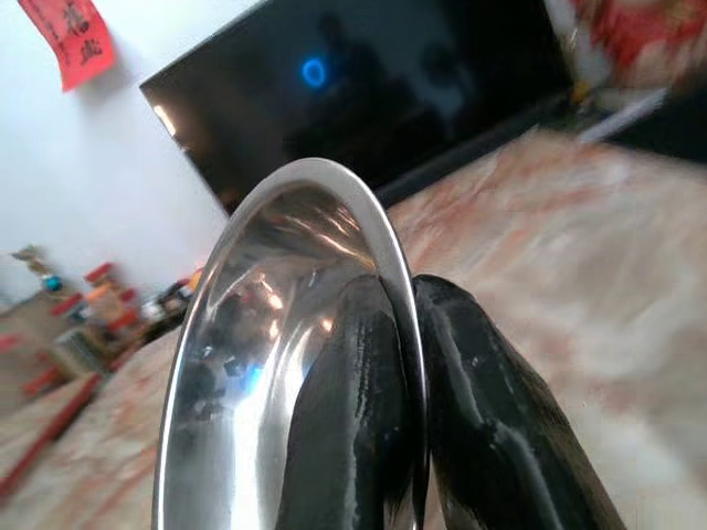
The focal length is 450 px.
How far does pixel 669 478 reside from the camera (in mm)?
198

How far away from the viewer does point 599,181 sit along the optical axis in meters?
0.478

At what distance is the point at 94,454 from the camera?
580mm

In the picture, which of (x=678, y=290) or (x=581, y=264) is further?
(x=581, y=264)

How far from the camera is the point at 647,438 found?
8.59 inches

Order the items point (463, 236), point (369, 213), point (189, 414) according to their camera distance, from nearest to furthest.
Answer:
point (369, 213) → point (189, 414) → point (463, 236)

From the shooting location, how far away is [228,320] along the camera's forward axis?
8.20 inches

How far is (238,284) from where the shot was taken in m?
0.204

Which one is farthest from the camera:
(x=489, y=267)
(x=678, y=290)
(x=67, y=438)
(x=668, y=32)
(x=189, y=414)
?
(x=668, y=32)

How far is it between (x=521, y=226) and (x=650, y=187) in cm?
12.2

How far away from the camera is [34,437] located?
80.3 cm

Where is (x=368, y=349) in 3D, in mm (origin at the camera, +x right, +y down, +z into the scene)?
(2, 14, 67)

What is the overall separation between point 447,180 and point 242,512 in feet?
2.196

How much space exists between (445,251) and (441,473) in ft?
1.583

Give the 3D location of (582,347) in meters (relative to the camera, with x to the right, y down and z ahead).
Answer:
(0.153, 0.060, 0.291)

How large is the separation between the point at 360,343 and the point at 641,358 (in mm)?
261

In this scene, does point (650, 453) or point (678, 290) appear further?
point (678, 290)

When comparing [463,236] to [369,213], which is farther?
[463,236]

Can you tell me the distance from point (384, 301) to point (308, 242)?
9.4cm

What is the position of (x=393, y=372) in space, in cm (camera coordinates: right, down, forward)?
(0.6, 1.7, 6.5)

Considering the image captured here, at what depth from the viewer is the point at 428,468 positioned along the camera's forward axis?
7.2 centimetres

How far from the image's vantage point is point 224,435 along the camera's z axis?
0.201 m

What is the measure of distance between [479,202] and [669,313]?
1.157 ft
